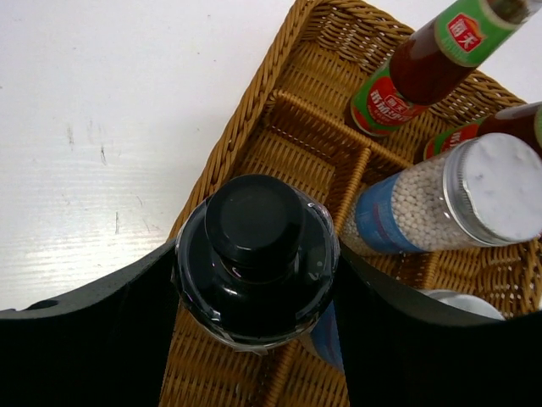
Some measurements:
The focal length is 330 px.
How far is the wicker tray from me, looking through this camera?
28.5 cm.
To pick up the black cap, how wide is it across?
2.5 cm.
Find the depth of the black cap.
8.3 cm.
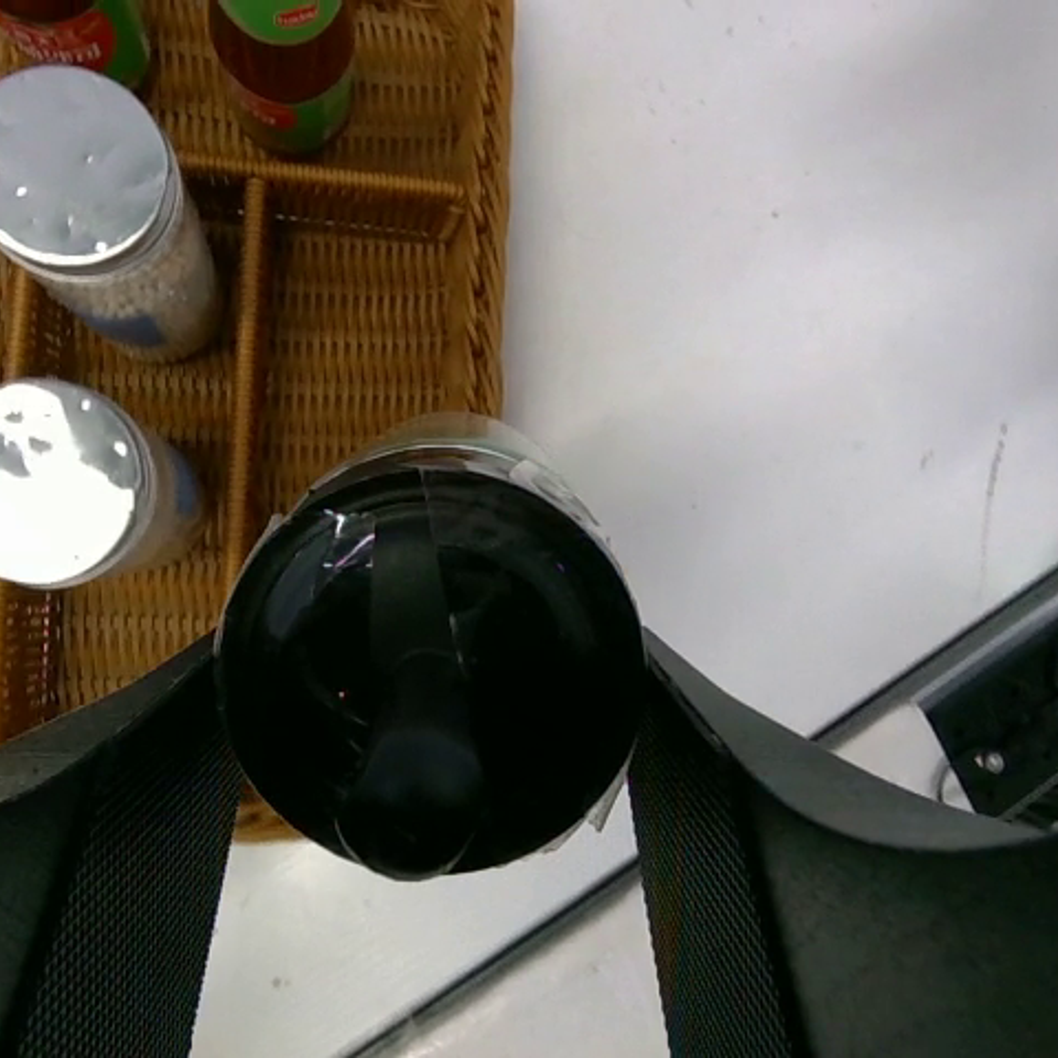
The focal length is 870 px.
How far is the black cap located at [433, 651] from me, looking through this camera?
10.6 cm.
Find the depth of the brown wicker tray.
39.9 cm.
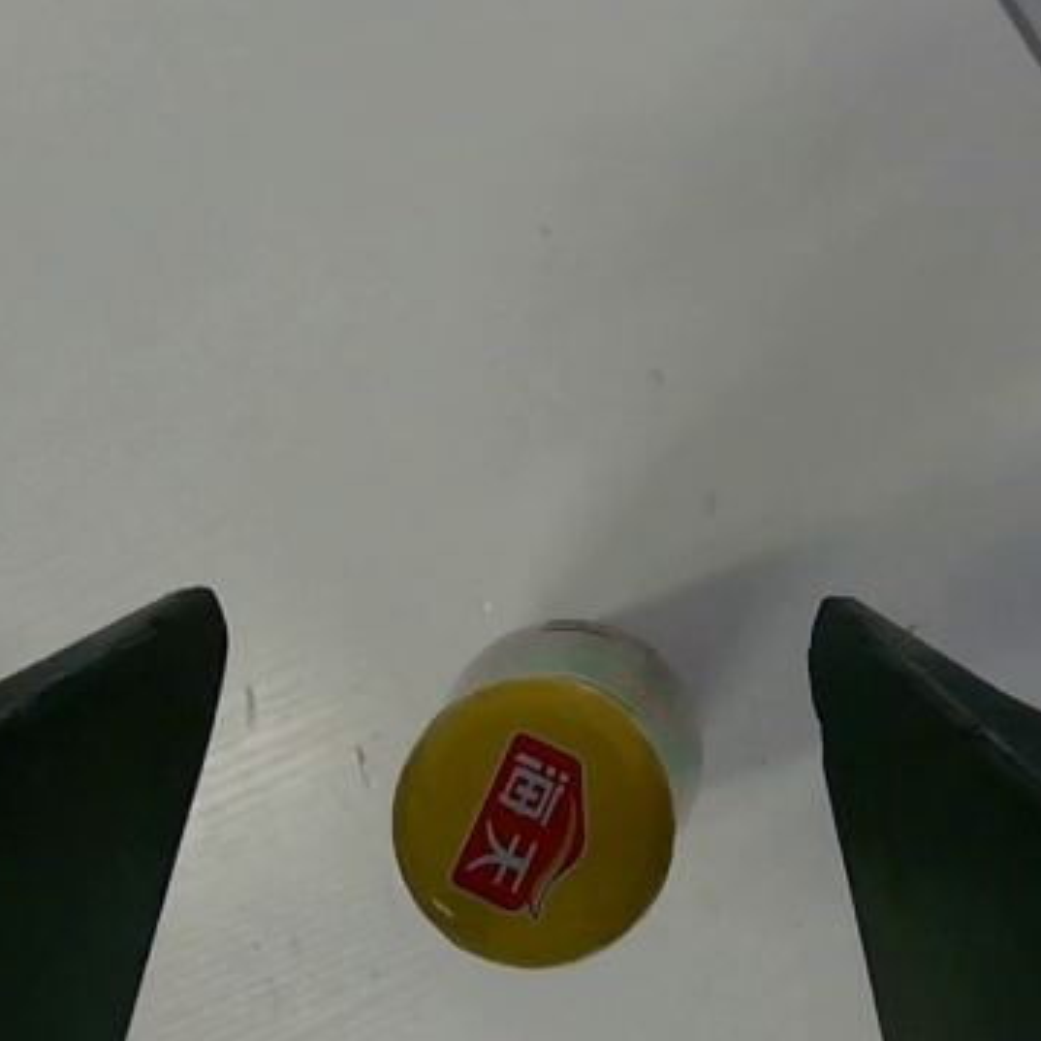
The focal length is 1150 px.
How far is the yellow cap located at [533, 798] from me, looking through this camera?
12.9 cm.
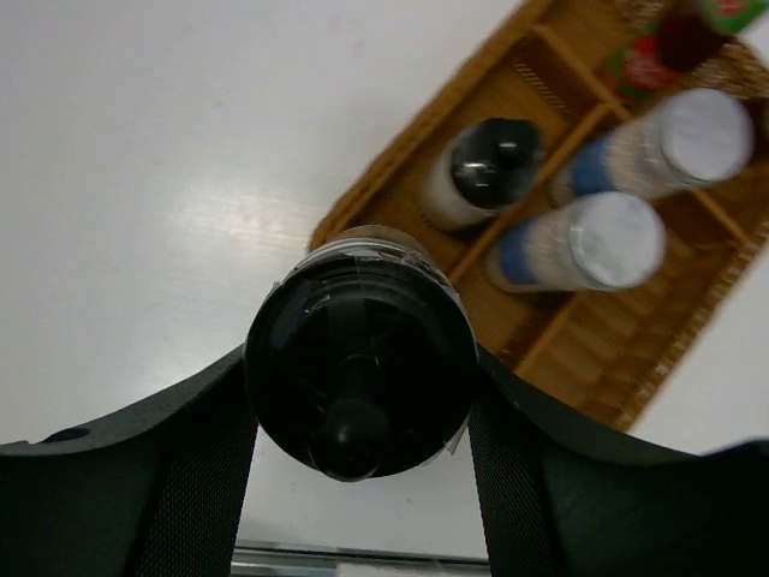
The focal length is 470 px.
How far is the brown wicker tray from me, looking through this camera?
42.9 cm.
